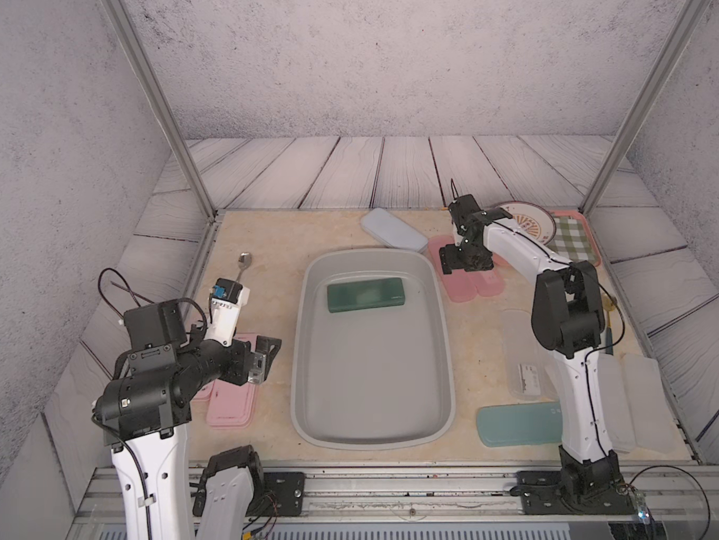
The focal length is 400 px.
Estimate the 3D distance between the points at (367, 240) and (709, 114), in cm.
83.0
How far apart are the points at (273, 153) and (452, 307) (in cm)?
64.3
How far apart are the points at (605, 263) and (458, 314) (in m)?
0.51
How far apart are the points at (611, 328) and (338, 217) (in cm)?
78.9
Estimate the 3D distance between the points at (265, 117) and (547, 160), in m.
0.79
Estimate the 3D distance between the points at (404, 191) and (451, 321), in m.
0.43
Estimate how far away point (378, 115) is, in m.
1.03
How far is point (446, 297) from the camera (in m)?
1.03
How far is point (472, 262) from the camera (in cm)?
91.2
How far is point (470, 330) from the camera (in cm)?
97.4
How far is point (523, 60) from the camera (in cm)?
92.2
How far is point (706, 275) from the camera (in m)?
0.83
